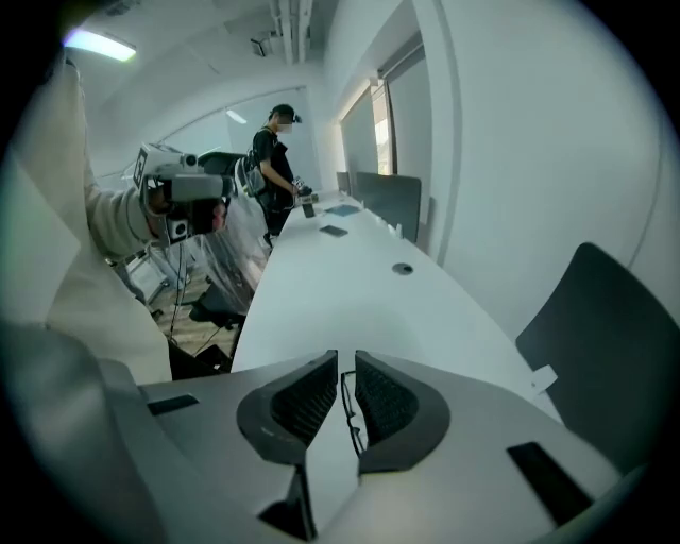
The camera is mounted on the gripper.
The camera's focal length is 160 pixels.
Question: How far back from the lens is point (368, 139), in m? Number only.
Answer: 1.156

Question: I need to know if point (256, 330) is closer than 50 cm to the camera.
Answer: yep

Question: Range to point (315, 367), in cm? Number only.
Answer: 8.0

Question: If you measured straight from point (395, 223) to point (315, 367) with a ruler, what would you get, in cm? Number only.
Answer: 71.2

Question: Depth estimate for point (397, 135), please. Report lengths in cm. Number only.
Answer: 84.6

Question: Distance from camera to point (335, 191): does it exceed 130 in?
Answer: nope

